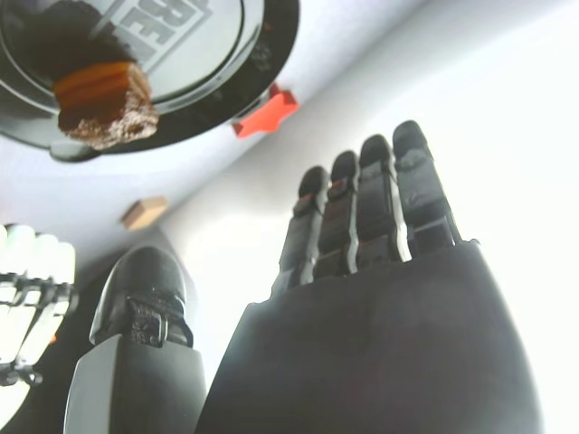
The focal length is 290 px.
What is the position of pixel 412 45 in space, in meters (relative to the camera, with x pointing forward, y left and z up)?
(0.233, -0.085, 0.144)

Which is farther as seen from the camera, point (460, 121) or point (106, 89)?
point (460, 121)

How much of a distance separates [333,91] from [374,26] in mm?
62

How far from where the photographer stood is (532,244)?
247mm

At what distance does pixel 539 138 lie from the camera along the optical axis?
0.224 metres

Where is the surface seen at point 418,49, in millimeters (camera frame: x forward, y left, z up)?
(233, -89, 140)

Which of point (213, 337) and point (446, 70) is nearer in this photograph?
point (446, 70)

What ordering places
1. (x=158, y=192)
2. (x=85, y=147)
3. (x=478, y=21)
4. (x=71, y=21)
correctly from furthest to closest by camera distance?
(x=158, y=192), (x=478, y=21), (x=85, y=147), (x=71, y=21)

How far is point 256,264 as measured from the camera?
356 millimetres

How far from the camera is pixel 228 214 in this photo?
350mm

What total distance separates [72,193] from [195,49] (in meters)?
0.157

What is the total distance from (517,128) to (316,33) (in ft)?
0.558

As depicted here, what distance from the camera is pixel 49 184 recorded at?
0.198 metres

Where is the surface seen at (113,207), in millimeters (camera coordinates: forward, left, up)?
(280, 184, 17)

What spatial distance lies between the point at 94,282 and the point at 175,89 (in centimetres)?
44.7

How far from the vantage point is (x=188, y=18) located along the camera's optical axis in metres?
0.131

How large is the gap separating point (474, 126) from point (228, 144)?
0.705 ft

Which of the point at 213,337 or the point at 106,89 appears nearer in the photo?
the point at 106,89

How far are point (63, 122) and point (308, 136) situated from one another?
0.656 ft

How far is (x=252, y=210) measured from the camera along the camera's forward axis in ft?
1.102

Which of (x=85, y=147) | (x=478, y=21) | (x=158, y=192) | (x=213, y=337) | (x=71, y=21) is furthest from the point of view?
(x=213, y=337)

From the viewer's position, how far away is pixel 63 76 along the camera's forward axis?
0.411ft

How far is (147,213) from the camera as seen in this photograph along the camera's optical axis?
1.003 ft
